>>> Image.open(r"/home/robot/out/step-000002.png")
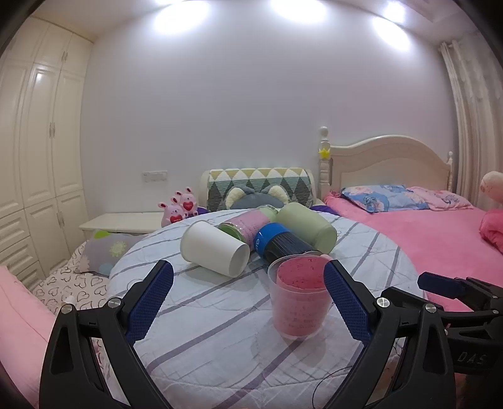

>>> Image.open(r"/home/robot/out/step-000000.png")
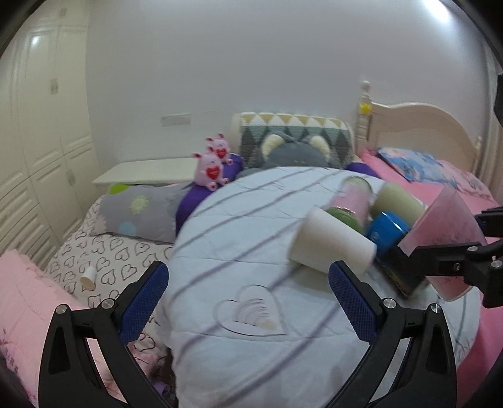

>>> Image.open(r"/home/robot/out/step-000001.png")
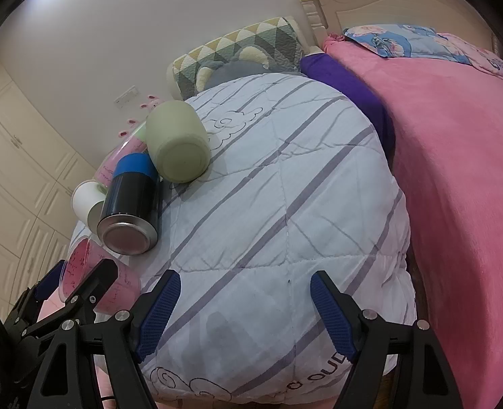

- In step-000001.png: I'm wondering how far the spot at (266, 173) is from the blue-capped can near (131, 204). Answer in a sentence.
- That's roughly 12.8 centimetres.
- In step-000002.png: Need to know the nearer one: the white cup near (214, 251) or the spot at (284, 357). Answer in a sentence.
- I'd say the spot at (284, 357).
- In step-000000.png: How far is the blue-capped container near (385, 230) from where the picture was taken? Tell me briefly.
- 19.6 centimetres, roughly.
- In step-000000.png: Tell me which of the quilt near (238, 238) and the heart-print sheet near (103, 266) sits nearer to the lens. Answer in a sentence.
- The quilt sits closer.
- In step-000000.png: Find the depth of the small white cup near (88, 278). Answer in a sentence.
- That's 58.4 centimetres.
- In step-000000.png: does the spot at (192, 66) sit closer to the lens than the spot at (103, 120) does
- Yes.
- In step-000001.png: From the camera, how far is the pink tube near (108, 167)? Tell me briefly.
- Roughly 24.5 centimetres.
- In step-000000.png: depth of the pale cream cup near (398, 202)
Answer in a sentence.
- The pale cream cup near (398, 202) sits about 23.0 centimetres away.
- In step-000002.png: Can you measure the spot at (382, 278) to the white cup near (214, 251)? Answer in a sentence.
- I get 24.8 centimetres.
